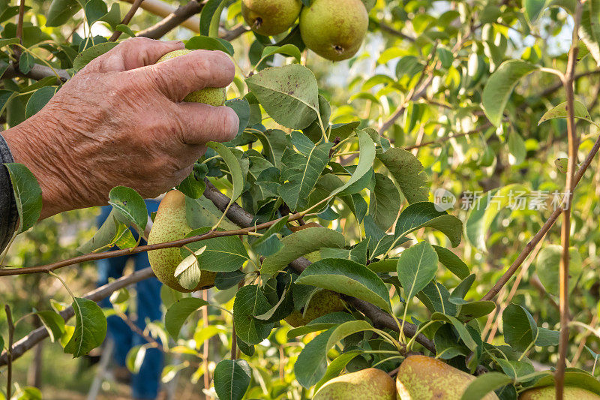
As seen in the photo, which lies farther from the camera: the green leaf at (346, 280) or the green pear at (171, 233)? The green pear, it's more distant.
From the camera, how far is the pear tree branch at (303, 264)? Looks like 0.688 metres.
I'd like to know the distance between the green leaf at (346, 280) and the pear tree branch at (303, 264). ~0.101 metres
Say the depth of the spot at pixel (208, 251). Looks like 0.668 metres.
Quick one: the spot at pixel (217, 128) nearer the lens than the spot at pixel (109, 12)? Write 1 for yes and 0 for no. 1
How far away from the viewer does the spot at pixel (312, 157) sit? The depth is 0.673 metres.
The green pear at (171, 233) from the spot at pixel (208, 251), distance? Around 0.076 metres, point to point.
